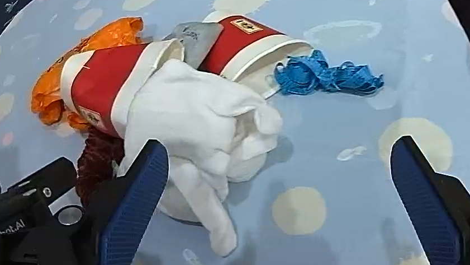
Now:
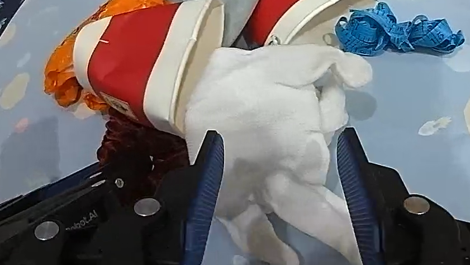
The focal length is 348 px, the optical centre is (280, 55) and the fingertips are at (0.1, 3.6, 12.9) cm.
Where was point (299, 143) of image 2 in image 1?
[217, 166]
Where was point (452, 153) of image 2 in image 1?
[364, 176]
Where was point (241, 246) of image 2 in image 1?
[190, 240]
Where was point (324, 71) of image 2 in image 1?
[244, 110]
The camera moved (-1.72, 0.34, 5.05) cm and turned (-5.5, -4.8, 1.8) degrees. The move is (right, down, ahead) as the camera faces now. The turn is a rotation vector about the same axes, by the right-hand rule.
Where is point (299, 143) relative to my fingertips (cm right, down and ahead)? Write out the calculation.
Match in image 1: (217, 166)
Lens distortion: too large to triangulate
Depth: about 14.8 cm
Right of the camera = (x - centre x) * depth / focal length = (299 - 280) * 14.8 / 348 = 0.8 cm
Down from the camera = (y - centre y) * depth / focal length = (143 - 55) * 14.8 / 348 = 3.7 cm
From the fingertips = (right, down, depth) - fingertips = (0.8, 3.7, 14.8) - (0.1, 3.6, 12.9) = (0.7, 0.1, 1.9) cm
Between the fingers? no
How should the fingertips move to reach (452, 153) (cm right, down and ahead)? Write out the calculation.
Match in image 1: (364, 176)
Lens distortion: too large to triangulate
Depth: about 16.8 cm
Right of the camera: about 9.5 cm
Down from the camera: about 5.4 cm
From the fingertips = (right, down, depth) - fingertips = (9.5, 5.4, 16.8) - (0.1, 3.6, 12.9) = (9.4, 1.8, 3.9) cm
Between the fingers? no
